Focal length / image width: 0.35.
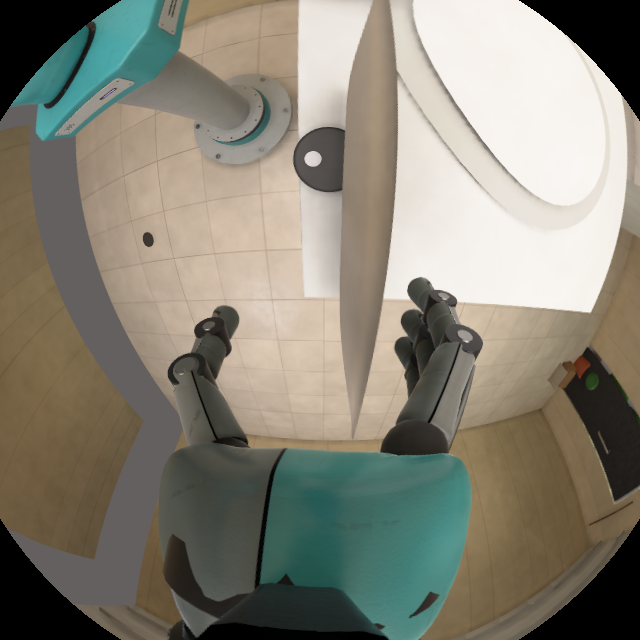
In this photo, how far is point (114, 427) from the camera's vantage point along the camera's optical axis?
198.8 cm

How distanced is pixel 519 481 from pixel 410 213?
10.943 feet

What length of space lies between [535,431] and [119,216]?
16.586ft

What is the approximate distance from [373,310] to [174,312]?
5.411 ft

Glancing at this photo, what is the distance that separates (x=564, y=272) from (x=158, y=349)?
2305mm

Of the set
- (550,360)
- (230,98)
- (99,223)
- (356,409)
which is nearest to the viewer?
(356,409)

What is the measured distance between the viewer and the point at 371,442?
227.1 cm

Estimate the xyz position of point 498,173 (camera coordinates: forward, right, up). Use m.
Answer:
(0.163, 0.204, 0.167)

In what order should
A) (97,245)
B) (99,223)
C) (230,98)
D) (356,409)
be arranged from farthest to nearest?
1. (97,245)
2. (99,223)
3. (230,98)
4. (356,409)

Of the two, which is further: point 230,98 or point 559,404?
point 559,404

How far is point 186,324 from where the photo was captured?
142.6cm

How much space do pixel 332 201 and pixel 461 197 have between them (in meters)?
0.146

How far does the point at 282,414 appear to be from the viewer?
201.1 cm

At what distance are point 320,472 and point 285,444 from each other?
2.654 m

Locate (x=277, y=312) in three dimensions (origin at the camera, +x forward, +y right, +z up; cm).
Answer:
(134.0, -25.4, 4.5)

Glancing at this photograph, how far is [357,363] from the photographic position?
0.123 m

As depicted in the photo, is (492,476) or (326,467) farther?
(492,476)

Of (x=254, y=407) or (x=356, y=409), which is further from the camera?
(x=254, y=407)

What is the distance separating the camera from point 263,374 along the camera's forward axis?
1676 millimetres

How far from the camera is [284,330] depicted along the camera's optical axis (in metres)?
1.417

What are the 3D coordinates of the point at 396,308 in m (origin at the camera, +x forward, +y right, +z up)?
(1.291, 0.453, 0.068)

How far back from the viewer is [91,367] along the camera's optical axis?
1.769 m

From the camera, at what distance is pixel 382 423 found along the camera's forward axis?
2.068 m
